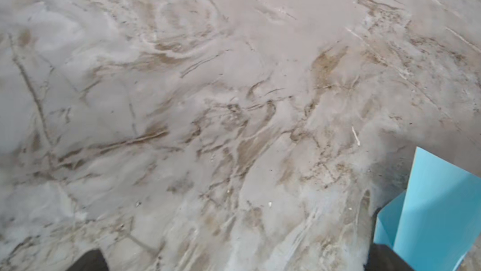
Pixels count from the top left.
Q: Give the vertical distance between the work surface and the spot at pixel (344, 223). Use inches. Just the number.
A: 0.0
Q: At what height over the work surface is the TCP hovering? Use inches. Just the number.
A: 5.5
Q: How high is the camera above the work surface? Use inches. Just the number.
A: 9.5
